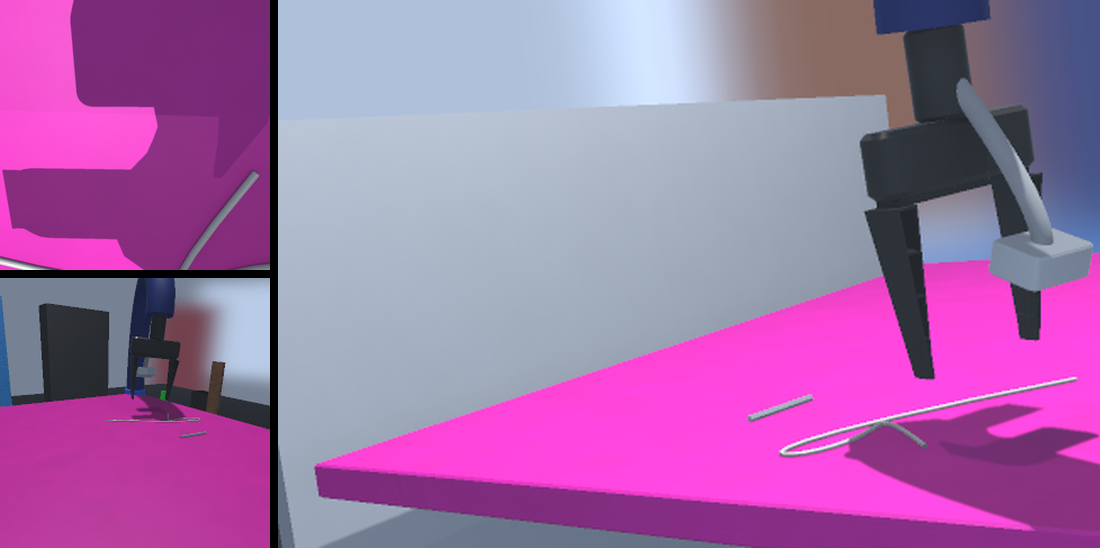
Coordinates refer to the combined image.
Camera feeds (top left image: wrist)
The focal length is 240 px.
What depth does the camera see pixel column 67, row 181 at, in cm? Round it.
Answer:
12 centimeters
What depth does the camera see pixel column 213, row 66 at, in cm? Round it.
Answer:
11 centimeters
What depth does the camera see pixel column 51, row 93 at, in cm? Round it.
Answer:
11 centimeters
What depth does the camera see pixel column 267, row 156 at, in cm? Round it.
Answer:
12 centimeters
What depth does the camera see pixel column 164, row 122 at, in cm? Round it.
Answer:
11 centimeters
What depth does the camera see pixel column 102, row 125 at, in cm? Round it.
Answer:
11 centimeters
